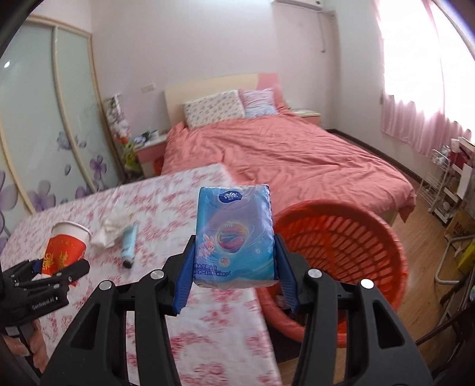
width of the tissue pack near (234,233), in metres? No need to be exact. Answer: approximately 0.05 metres
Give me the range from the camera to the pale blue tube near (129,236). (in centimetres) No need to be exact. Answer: approximately 30 centimetres
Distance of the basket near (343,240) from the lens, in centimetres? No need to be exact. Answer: approximately 36 centimetres
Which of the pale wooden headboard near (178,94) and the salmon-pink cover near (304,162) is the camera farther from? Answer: the pale wooden headboard
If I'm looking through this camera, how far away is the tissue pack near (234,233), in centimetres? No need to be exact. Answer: approximately 11 centimetres
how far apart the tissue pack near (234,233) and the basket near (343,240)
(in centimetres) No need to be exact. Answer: approximately 36 centimetres
